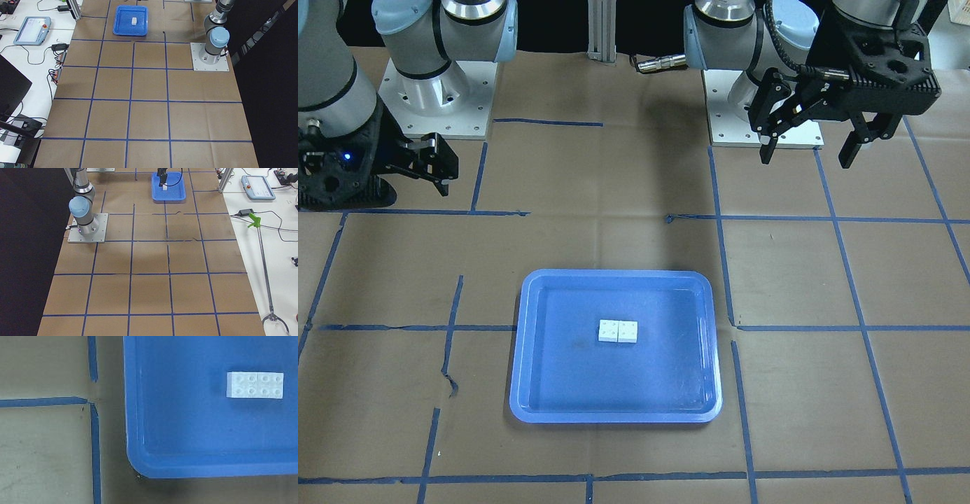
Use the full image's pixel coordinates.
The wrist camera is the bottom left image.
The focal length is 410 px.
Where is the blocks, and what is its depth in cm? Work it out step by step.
Location: (255, 385)
Edges: (227, 384), (282, 385)
Apparent size = √((282 - 227)² + (385 - 384)²) = 55 px
Real size ≈ 6.8 cm
Distance = focal length · real size / apparent size = 410 · 6.8 / 55 = 50.7 cm
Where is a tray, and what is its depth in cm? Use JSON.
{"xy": [233, 469], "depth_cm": 50.3}
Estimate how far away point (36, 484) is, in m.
0.533
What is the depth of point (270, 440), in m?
0.533
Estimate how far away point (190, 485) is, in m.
0.534
